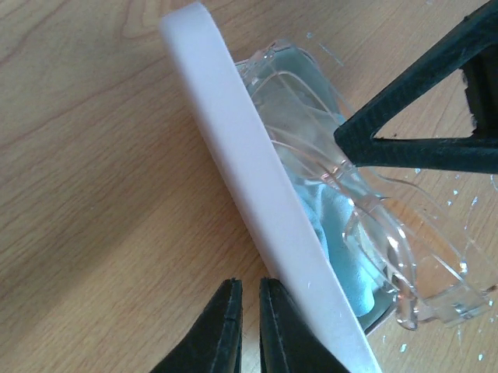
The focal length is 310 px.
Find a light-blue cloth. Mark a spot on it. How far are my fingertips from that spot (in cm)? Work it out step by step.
Where the fingertips would meet: at (250, 298), depth ≈ 9.5 cm
Light-blue cloth: at (327, 207), depth ≈ 18.0 cm
Ahead = object depth − fingertip depth = 18.0 − 9.5 = 8.5 cm
Right of the fingertips ≈ 4.7 cm
Down from the fingertips ≈ -2.3 cm
Distance = √(ahead² + right² + down²) = √(8.5² + 4.7² + (-2.3)²) = 10.0 cm
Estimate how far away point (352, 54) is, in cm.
21.3
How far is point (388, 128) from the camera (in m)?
0.217
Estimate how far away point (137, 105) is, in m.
0.148
